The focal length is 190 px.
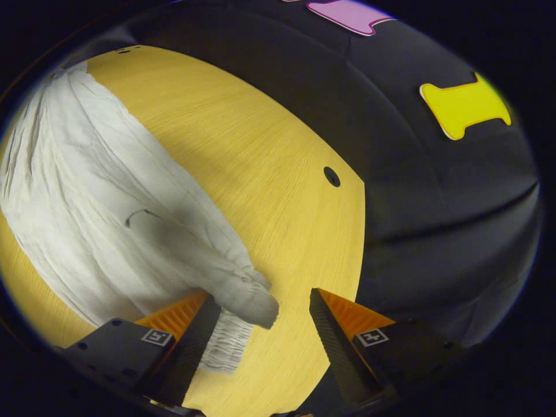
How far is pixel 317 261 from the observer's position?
0.796ft

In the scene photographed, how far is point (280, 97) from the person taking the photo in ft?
1.26

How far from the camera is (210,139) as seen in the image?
8.77 inches

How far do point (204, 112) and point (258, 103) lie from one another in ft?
0.53

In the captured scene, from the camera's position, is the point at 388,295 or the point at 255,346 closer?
the point at 255,346

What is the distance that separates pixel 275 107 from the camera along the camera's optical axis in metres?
0.39

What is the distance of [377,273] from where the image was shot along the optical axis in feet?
1.61

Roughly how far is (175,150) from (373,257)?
60.3cm

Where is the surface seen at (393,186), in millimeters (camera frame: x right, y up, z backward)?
(355, 79, -487)

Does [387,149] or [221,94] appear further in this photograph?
[387,149]

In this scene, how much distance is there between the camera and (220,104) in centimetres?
27.2

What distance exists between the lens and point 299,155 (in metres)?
0.34

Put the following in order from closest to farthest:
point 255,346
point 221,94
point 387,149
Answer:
point 255,346
point 221,94
point 387,149

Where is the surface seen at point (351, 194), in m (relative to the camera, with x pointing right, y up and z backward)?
(0.175, 0.037, -0.414)

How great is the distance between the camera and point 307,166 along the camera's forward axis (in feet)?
1.11

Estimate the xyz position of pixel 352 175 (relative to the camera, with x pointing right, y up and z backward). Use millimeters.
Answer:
(208, 105, -480)

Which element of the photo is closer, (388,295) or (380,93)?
(380,93)

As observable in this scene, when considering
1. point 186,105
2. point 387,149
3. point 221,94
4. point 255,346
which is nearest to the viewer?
point 255,346

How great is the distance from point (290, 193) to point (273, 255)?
0.369 feet

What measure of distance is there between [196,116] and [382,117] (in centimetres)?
38.2

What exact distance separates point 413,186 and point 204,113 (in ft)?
1.85

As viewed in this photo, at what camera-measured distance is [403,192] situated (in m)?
0.47

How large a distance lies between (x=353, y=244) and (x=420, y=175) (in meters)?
0.33
